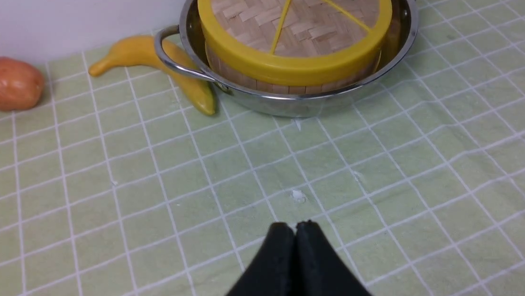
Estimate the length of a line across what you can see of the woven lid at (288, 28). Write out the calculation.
Physical size ≈ 19.7 cm
Edge pixels: (203, 28), (387, 28)
Apparent size = 387 - 203 = 184 px
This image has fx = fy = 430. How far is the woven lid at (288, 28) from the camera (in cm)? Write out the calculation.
Depth = focal length * physical size / apparent size = 430 * 19.7 / 184 = 46.0 cm
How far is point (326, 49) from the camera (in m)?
0.439
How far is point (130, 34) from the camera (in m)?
0.603
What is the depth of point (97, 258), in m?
0.408
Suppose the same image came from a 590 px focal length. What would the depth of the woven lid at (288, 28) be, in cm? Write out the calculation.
Depth = focal length * physical size / apparent size = 590 * 19.7 / 184 = 63.2 cm
